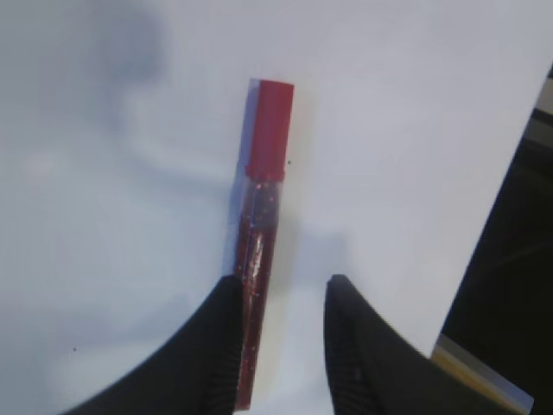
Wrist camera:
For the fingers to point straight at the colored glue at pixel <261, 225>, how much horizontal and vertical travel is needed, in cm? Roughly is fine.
1 centimetre to the left / 1 centimetre up
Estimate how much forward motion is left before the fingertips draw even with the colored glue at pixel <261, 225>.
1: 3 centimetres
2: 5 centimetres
1
